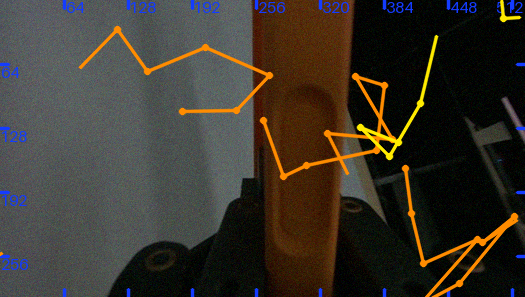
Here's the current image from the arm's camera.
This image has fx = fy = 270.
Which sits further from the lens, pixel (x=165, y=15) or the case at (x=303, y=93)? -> Pixel (x=165, y=15)
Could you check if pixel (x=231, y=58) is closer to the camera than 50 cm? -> Yes
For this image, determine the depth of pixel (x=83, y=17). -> 19 cm
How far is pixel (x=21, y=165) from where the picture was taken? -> 14 cm
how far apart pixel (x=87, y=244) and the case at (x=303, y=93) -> 16 cm
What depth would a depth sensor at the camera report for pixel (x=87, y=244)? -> 15 cm
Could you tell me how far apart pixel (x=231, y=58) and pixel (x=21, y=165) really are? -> 21 cm
